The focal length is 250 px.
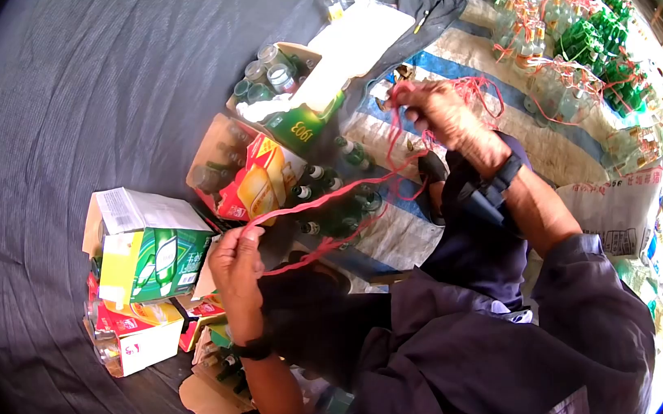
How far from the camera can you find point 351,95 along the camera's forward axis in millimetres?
914

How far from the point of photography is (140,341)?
0.503 m

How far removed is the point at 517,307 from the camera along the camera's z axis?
346 mm

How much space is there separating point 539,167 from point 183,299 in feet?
4.492

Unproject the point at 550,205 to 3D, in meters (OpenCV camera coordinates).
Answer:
(0.285, 0.001, 0.234)

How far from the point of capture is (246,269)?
29.2cm

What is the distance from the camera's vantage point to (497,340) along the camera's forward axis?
223mm

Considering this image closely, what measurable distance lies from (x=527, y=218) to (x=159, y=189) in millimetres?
979

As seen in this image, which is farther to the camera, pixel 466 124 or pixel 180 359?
pixel 180 359

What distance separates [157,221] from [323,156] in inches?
24.84

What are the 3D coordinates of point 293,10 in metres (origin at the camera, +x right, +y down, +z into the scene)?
(-0.159, -0.796, 0.783)

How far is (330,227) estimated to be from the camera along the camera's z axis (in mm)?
718

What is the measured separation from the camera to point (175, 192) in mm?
805

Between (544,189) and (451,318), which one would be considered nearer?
(544,189)

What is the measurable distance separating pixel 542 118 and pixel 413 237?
709 mm

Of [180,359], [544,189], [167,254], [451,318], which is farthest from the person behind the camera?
[180,359]

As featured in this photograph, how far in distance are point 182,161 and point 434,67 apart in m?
1.030

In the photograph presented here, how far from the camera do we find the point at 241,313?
0.921 ft

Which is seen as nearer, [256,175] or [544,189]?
[544,189]

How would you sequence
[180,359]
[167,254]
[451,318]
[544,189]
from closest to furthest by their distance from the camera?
[544,189], [451,318], [167,254], [180,359]

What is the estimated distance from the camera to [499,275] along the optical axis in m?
0.348

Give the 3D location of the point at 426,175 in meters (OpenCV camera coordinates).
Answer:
(0.295, -0.098, 0.741)

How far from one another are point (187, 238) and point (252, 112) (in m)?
0.416
